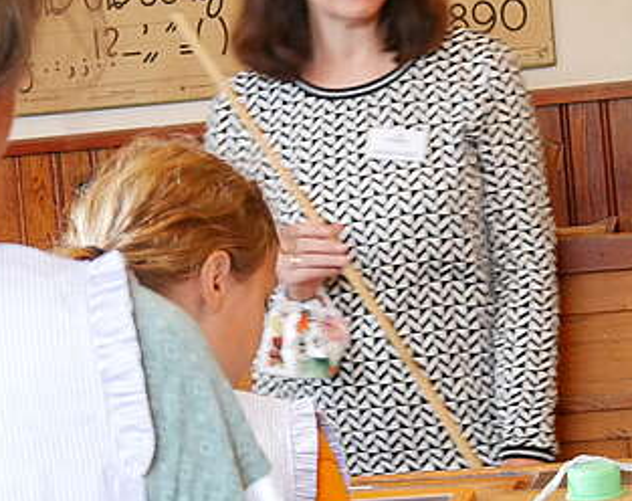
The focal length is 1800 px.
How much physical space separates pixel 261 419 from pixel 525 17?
292 centimetres

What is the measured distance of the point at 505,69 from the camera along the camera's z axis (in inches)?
113

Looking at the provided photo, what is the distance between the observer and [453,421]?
277cm

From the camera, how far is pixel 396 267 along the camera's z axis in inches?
111

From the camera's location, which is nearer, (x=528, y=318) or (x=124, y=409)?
(x=124, y=409)

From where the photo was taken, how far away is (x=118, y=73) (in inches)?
198

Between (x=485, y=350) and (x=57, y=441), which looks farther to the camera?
(x=485, y=350)

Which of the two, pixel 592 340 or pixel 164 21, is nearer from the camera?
pixel 592 340

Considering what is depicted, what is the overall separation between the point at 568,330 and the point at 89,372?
2.21m

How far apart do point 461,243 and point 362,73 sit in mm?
329

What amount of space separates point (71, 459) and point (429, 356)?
1786mm

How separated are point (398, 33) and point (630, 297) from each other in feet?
2.17

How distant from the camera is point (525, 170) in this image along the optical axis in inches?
112

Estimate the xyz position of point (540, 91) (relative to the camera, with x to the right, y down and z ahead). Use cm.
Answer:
(59, -42, 475)

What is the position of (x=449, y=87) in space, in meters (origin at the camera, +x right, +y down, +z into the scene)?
(0.21, -0.26, 2.84)

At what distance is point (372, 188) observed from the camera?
2.81 metres

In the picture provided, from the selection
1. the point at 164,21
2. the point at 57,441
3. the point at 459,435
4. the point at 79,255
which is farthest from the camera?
the point at 164,21

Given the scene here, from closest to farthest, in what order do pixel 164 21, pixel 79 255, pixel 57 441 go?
pixel 57 441
pixel 79 255
pixel 164 21

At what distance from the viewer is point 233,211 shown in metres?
2.06

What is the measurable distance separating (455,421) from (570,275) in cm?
50

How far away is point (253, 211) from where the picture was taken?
2.10m

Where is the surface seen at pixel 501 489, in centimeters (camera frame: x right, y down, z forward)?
(23, 29, 221)

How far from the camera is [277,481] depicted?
1939mm
